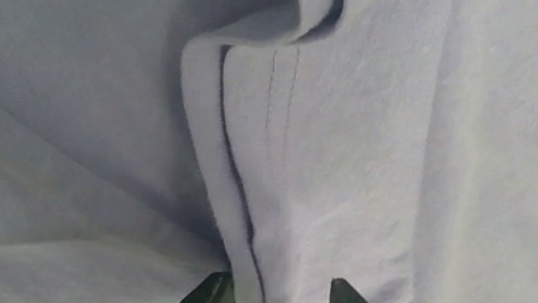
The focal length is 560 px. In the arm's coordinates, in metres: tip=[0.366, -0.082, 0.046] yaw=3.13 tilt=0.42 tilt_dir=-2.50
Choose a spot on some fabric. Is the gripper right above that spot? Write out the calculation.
Fabric: pixel (455, 98)
Where the gripper would land: (250, 235)
Offset right in the picture ≈ 0.069 m
Offset up in the picture ≈ 0.032 m
Picture right, in the arm's axes = (cos(yaw), sin(yaw)) = (cos(3.13), sin(3.13)) = (-1.000, 0.012)
Picture up, in the arm's axes = (-sin(yaw), cos(yaw)) = (-0.012, -1.000)
Move = offset right × picture right + offset up × picture up = 0.069 × (-1.000, 0.012) + 0.032 × (-0.012, -1.000) = (-0.069, -0.031) m
Target = tip + move = (0.366, -0.082) + (-0.069, -0.031) = (0.297, -0.113) m
Length of the move = √((-0.069)² + (-0.031)²) = 0.076 m
Lined up (within 0.02 m)? 0.076 ≥ 0.02, so no
